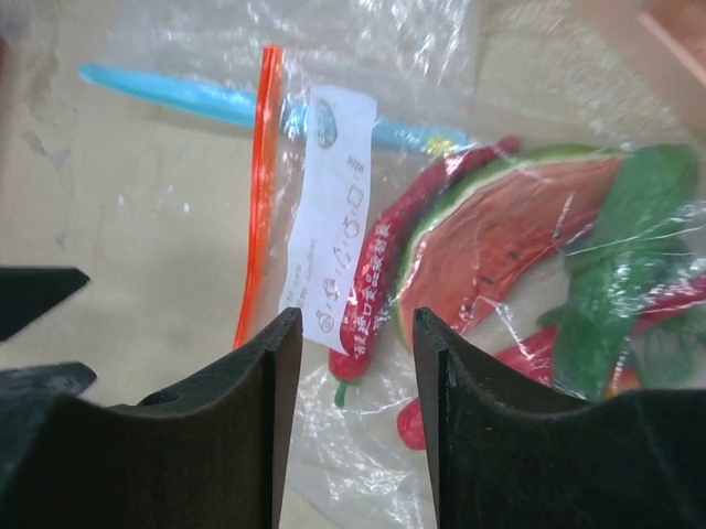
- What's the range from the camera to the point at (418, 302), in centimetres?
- It's 22.2 centimetres away.
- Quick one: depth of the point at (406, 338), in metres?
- 0.236 metres.
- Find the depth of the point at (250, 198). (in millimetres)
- Close to 296 millimetres.
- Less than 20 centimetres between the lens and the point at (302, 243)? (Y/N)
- N
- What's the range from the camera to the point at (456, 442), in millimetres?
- That's 87 millimetres.
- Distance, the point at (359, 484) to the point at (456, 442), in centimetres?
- They're about 21.1 centimetres apart.
